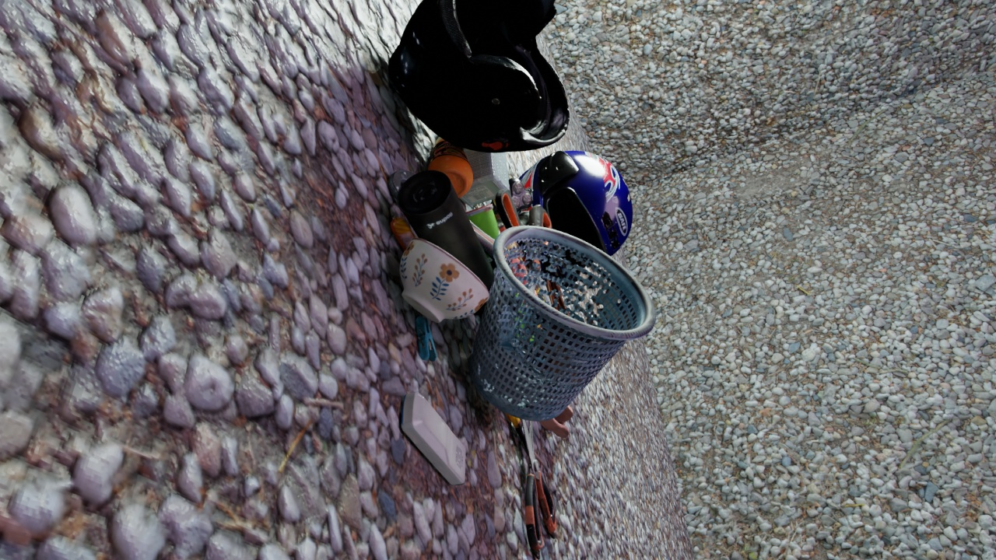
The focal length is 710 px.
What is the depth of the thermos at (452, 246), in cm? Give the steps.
Edges: (435, 170), (442, 321)
Real size across the line of sight ≈ 19.7 cm
Size in pixels = √((442 - 435)² + (321 - 170)²) = 151 px
Depth = focal length · real size / size in pixels = 710 · 19.7 / 151 = 92.6 cm
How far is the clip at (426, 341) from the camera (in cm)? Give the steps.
Edges: (419, 315), (428, 361)
Real size across the line of sight ≈ 5.6 cm
Size in pixels = √((428 - 419)² + (361 - 315)²) = 47 px
Depth = focal length · real size / size in pixels = 710 · 5.6 / 47 = 84.6 cm
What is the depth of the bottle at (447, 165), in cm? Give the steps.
Edges: (432, 149), (472, 183)
Real size across the line of sight ≈ 8.0 cm
Size in pixels = √((472 - 432)² + (183 - 149)²) = 52 px
Depth = focal length · real size / size in pixels = 710 · 8.0 / 52 = 109.2 cm
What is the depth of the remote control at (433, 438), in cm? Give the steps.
Edges: (403, 402), (465, 481)
Real size across the line of sight ≈ 11.0 cm
Size in pixels = √((465 - 403)² + (481 - 402)²) = 100 px
Depth = focal length · real size / size in pixels = 710 · 11.0 / 100 = 78.1 cm
